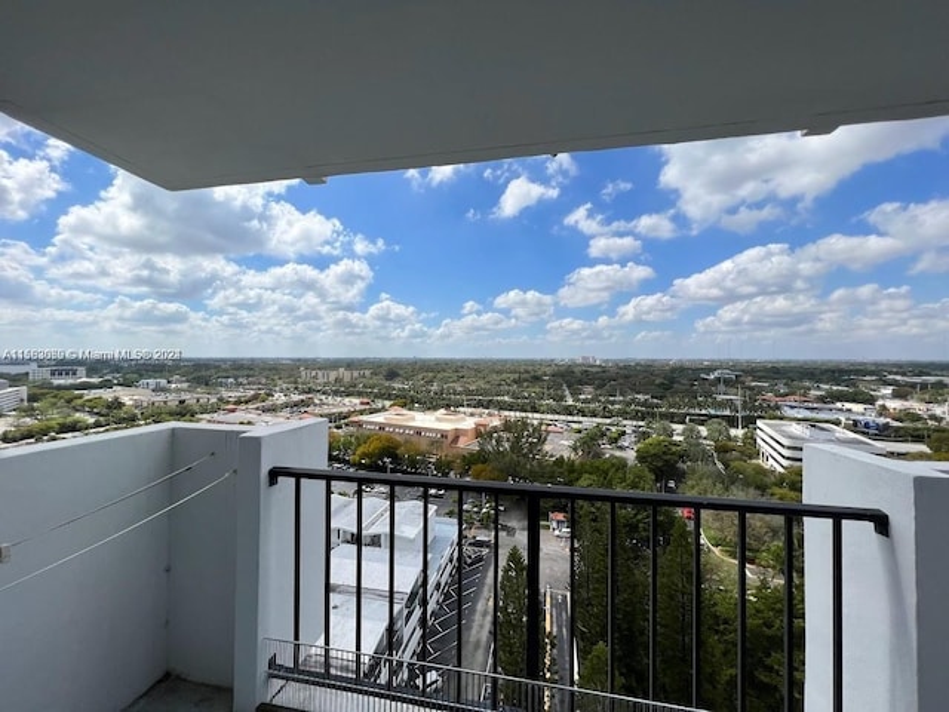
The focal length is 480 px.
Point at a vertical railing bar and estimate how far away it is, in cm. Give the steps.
Pixel: (392, 583)
Edge pixels: (390, 689), (392, 485)
Apparent size = √((392 − 390)² + (689 − 485)²) = 204 px
True size ≈ 75.1 cm
Depth = focal length × true size / apparent size = 480 × 75.1 / 204 = 176.7 cm
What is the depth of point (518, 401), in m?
2.531
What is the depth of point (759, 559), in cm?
171.0
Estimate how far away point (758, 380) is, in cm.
230.5
